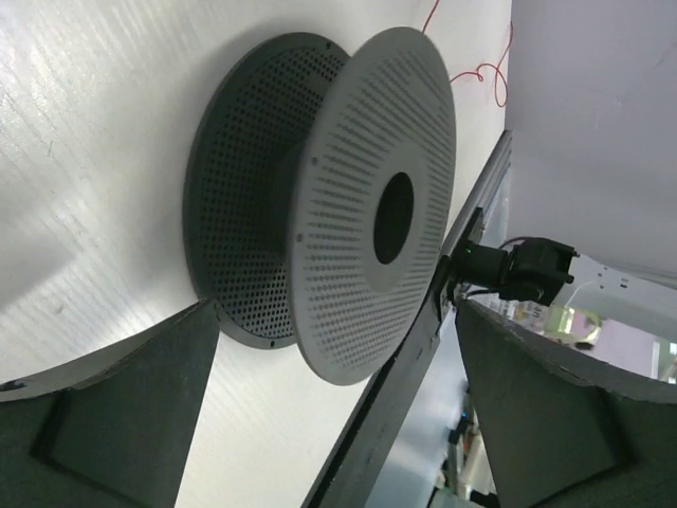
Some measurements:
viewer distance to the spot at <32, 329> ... 14.8 cm
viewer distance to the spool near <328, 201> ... 17.9 cm
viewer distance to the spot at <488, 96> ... 60.2 cm
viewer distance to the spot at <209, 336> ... 13.7 cm
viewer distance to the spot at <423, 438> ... 71.7 cm
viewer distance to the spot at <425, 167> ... 26.7 cm
